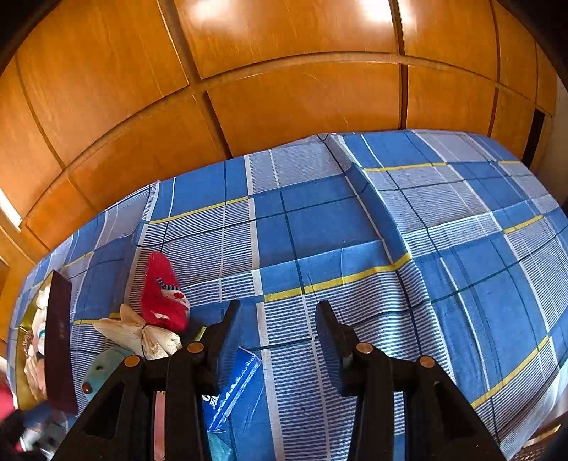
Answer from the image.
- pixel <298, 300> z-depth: 0.191 metres
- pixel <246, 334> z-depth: 0.180 metres
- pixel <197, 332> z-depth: 0.188 metres
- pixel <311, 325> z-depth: 0.174 metres
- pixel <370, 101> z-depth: 0.326 metres
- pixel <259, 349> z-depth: 0.169 metres
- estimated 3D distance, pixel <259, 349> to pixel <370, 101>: 0.446 metres
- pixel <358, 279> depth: 0.190 metres
